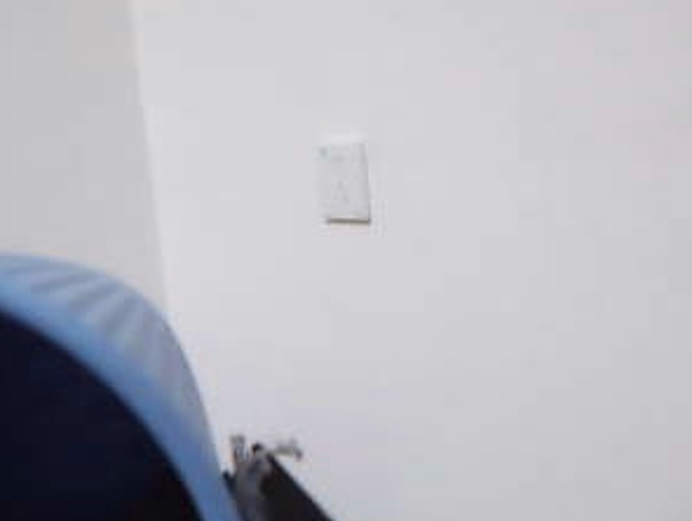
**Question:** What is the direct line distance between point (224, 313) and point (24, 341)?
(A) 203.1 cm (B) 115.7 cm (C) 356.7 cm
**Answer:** B

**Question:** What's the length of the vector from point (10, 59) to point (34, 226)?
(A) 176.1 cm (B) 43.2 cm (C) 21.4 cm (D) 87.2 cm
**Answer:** C

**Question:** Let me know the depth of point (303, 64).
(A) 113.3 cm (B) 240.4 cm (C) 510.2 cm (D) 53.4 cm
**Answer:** A

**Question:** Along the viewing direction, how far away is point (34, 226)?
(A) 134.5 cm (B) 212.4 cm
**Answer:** A

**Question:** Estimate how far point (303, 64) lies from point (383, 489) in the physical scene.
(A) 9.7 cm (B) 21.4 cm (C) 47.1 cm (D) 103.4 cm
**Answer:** C

